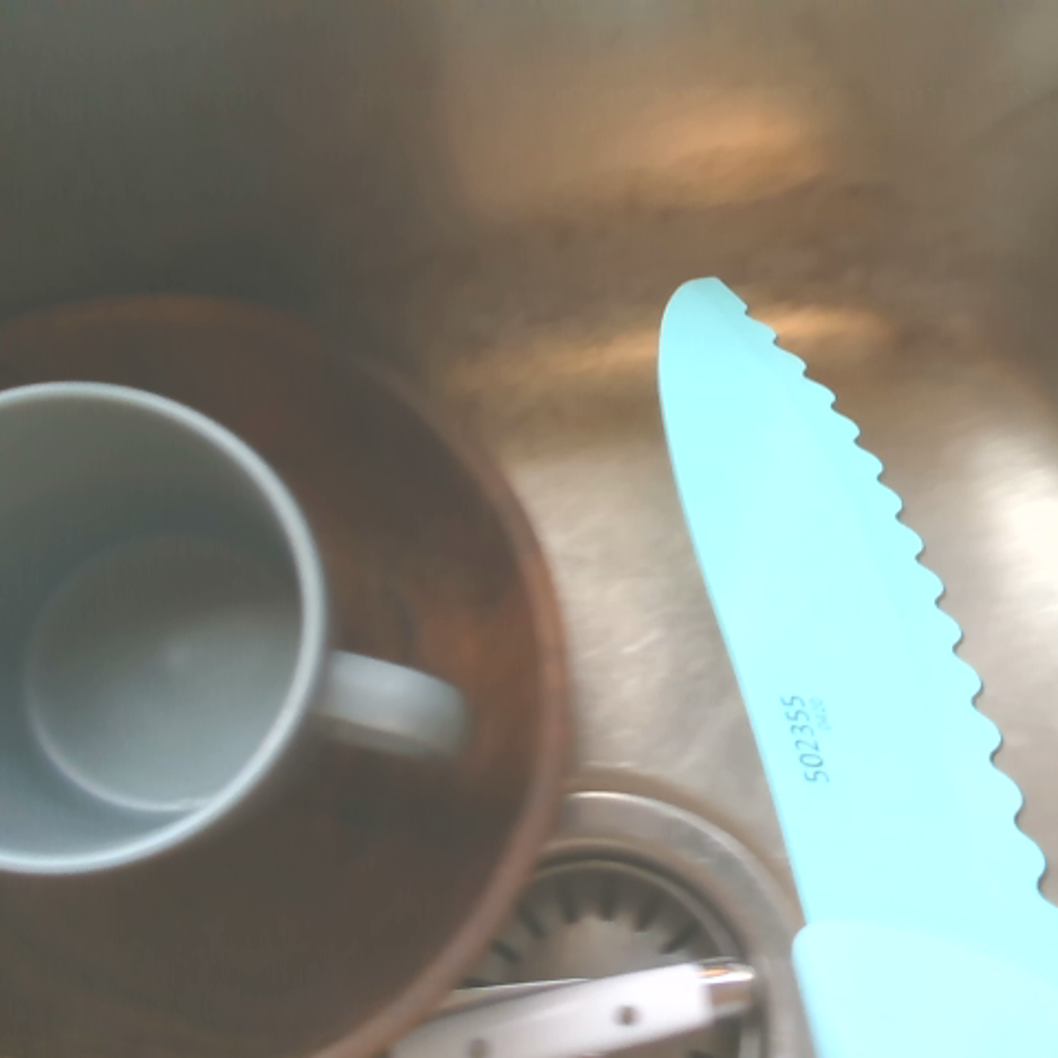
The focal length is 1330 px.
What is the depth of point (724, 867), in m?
0.34
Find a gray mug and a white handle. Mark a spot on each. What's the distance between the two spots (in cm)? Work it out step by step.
Gray mug: at (135, 660), depth ≈ 31.3 cm
White handle: at (384, 706), depth ≈ 26.3 cm
Difference in the image plane ≈ 6.7 cm
Depth difference = 31.3 - 26.3 = 5.0 cm
Distance = √(difference in the image plane² + depth difference²) = √(6.7² + 5.0²) = 8.4 cm
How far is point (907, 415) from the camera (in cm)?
37.9
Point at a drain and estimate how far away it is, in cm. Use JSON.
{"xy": [596, 915], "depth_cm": 35.4}
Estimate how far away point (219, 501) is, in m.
0.30
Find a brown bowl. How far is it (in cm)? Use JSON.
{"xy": [311, 926], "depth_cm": 31.7}
